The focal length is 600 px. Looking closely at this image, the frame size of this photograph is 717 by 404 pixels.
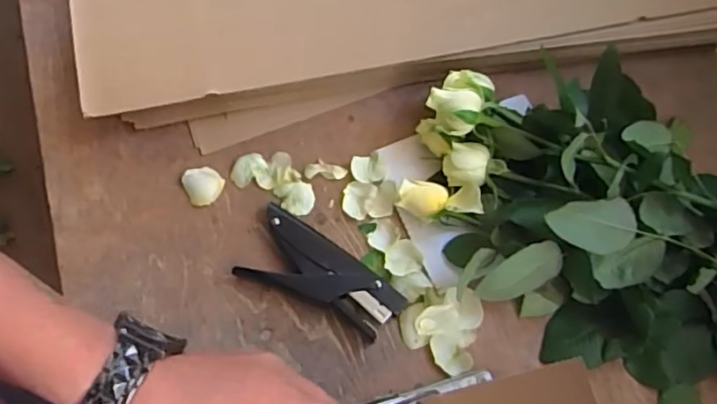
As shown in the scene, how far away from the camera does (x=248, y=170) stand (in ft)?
1.878

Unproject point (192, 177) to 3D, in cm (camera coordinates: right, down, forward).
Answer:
(-15.8, -2.3, 56.7)

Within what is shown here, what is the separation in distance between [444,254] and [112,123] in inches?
13.75

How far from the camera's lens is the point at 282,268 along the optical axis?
21.60 inches

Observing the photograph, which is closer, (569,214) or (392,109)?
(569,214)

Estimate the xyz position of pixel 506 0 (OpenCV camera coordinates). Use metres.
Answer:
(0.148, -0.202, 0.599)

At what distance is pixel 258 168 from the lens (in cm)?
57.3

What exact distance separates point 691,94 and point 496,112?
23.4 cm

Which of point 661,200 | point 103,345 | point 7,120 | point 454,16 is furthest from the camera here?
point 7,120

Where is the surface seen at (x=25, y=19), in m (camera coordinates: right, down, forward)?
(-0.349, -0.191, 0.625)

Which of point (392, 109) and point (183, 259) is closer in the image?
point (183, 259)

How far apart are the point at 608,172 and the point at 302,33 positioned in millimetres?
311

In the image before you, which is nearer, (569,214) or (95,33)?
(569,214)

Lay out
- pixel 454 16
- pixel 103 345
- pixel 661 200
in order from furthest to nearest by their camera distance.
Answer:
1. pixel 454 16
2. pixel 661 200
3. pixel 103 345

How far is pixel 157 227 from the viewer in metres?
0.560

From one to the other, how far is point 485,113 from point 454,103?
0.104ft

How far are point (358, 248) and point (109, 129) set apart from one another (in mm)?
274

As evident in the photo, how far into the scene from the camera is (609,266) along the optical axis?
1.669 ft

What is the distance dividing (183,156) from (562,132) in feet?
1.169

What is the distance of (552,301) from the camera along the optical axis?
0.543m

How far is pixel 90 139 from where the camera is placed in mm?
584

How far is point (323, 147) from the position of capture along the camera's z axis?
23.35 inches

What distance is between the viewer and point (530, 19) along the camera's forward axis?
1.935 ft
